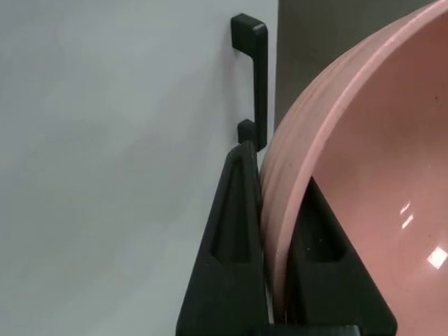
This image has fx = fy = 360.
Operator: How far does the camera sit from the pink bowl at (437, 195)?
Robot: approximately 6.3 in
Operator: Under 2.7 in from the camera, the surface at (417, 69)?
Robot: nope
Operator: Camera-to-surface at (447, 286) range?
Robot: approximately 6.3 in
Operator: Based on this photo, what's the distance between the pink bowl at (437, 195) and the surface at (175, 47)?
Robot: approximately 6.0 in
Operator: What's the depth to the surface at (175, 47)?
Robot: approximately 8.0 in
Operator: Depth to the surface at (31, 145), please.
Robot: approximately 6.9 in
